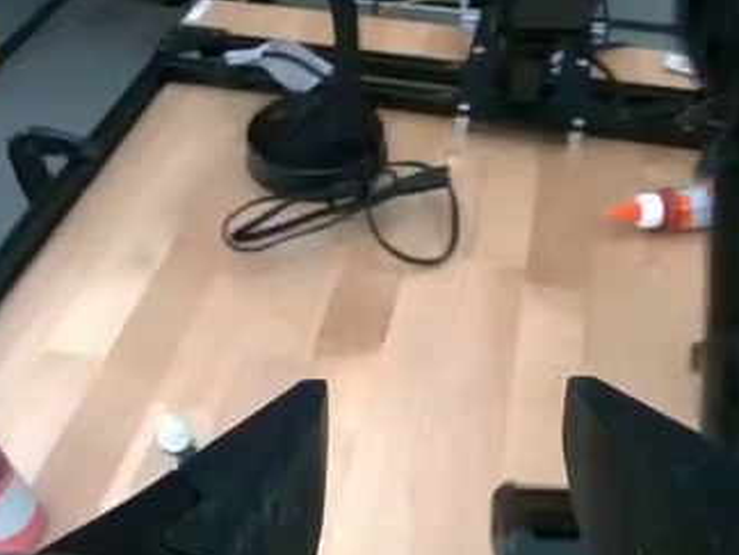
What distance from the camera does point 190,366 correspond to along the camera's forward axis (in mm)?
519

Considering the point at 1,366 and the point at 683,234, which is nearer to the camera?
the point at 1,366

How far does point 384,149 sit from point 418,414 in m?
0.258

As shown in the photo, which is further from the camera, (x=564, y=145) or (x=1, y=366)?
(x=564, y=145)

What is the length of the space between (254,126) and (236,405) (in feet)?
0.922

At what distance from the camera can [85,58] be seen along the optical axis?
2.400 m

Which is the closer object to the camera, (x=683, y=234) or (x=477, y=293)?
(x=477, y=293)

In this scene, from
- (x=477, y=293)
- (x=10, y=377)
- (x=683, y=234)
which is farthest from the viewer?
(x=683, y=234)

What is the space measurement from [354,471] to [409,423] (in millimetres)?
50

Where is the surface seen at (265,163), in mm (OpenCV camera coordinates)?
(-89, -97, 636)

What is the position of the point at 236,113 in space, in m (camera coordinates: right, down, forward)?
(-0.131, -0.162, 0.733)

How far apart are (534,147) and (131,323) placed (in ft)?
1.298

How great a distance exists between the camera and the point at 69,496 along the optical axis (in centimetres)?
45.2

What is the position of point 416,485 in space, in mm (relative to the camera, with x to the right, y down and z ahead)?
(29, 129, 457)

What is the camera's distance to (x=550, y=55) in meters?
0.673

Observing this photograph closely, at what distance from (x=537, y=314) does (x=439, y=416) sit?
120 millimetres

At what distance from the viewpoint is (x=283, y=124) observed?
0.665 meters

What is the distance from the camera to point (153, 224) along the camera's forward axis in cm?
62.1

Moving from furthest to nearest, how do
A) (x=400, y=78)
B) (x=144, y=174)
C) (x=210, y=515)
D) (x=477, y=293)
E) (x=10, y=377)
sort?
(x=400, y=78) > (x=144, y=174) > (x=477, y=293) > (x=10, y=377) > (x=210, y=515)

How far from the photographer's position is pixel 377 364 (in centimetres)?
52.1

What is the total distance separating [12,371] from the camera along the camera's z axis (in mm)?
516

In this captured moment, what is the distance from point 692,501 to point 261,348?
1.558ft

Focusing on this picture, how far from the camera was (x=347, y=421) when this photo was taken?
19.25 inches
